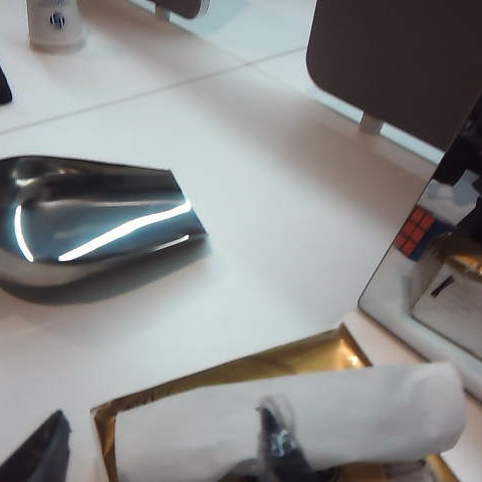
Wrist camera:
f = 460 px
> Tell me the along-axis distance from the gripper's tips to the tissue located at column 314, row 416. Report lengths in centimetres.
3.9
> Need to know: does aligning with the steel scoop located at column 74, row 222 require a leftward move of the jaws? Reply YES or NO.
YES
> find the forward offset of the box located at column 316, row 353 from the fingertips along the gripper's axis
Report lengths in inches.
3.9
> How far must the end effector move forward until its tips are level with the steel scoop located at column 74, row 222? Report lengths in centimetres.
22.8
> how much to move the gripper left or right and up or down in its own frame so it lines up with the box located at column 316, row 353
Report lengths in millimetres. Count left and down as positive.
[-59, 82]
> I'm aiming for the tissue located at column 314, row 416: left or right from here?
right
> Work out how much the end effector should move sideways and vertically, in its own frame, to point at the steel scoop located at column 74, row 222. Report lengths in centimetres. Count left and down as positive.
[9.5, 8.2]
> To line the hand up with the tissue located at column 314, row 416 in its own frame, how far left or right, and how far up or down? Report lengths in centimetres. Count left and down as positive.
[-4.3, 4.9]
